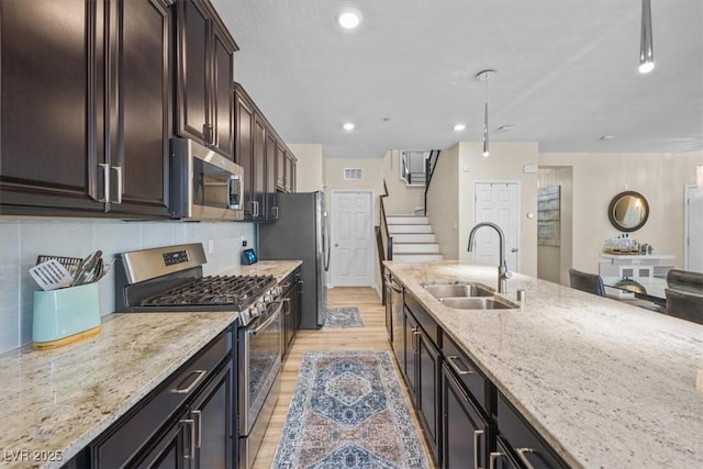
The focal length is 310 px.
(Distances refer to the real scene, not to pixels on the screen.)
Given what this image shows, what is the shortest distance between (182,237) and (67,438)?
178 centimetres

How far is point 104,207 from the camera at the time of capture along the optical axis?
105 centimetres

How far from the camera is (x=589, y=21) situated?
2.19 m

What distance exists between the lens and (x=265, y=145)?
10.7ft

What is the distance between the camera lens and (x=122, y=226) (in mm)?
1644

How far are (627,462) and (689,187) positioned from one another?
328 inches

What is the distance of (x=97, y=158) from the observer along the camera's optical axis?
1.01 metres

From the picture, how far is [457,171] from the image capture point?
541 centimetres

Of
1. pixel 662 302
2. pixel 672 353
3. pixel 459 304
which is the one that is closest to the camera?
pixel 672 353

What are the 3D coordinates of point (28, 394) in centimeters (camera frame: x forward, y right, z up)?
(79, -84, -41)

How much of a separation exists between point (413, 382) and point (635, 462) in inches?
67.9

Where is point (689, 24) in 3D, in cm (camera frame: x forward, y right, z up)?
(225, 247, 153)

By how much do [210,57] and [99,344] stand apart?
159 cm

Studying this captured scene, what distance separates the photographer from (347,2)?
1984mm

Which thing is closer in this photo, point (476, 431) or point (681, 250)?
point (476, 431)

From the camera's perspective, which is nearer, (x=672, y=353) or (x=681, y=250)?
(x=672, y=353)

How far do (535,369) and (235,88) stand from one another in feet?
8.75

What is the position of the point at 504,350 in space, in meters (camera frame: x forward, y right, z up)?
(1.06, 0.53, -0.40)

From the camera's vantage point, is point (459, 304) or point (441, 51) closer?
point (459, 304)

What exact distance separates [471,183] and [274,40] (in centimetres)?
404

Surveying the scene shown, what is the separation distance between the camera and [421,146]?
18.6 ft

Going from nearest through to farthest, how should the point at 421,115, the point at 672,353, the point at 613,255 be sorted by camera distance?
the point at 672,353
the point at 421,115
the point at 613,255

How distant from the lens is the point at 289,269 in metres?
3.17
